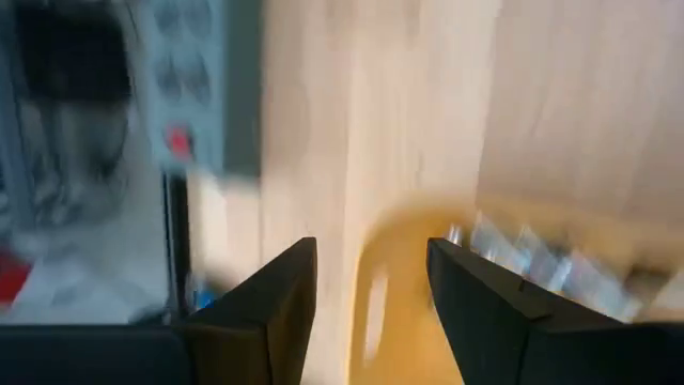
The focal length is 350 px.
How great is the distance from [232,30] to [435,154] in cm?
17.2

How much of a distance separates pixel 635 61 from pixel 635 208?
65 mm

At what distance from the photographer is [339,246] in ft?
0.85

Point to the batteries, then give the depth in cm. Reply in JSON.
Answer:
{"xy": [535, 262], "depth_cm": 18.6}

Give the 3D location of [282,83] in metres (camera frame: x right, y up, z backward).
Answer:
(-0.046, 0.083, -0.257)

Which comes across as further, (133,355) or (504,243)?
(504,243)

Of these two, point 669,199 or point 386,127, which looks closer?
point 669,199

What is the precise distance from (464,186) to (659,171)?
0.09 m

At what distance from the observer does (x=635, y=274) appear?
0.532 feet

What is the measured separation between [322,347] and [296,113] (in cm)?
19.5

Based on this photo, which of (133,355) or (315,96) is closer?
(133,355)

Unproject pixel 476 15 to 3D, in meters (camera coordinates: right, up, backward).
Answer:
(0.068, 0.093, -0.177)

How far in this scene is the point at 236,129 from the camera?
0.895 ft

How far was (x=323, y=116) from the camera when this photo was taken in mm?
243

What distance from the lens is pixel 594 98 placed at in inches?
6.18

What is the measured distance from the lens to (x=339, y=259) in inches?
10.35

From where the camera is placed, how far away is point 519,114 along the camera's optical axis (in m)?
0.18

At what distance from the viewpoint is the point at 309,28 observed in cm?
23.4
